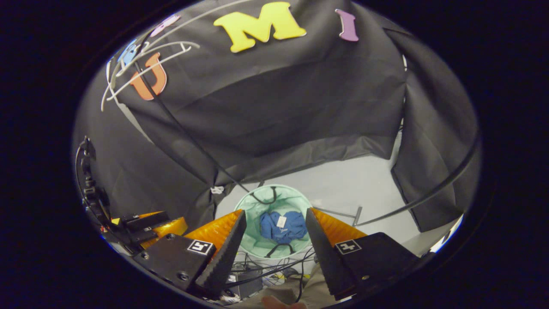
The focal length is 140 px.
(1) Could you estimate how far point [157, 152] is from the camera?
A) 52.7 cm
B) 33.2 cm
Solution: A
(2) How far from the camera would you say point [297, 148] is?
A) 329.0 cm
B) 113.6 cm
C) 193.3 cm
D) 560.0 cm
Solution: B
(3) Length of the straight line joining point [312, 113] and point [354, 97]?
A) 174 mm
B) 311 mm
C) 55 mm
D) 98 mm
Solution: B
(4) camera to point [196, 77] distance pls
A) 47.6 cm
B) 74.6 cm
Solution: A
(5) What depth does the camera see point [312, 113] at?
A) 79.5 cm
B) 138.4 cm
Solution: A
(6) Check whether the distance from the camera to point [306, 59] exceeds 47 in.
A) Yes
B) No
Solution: B
